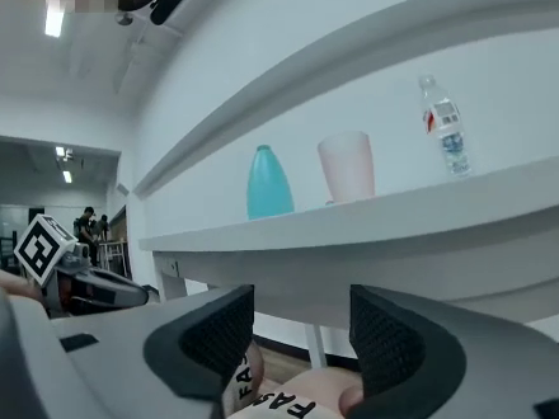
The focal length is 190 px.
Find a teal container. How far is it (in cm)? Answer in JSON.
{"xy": [268, 184], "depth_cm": 30.6}
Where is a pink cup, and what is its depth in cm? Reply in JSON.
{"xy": [346, 169], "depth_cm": 24.1}
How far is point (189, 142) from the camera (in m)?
1.429
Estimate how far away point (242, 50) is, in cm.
98.9
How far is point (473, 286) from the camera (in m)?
0.086
